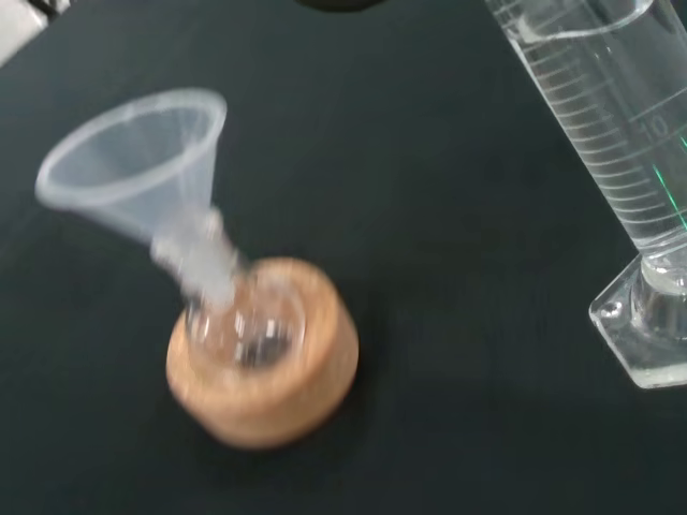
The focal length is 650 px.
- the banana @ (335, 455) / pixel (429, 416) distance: Can't see any banana
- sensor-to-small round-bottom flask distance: 267 mm
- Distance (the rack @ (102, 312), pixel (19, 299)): No rack in view
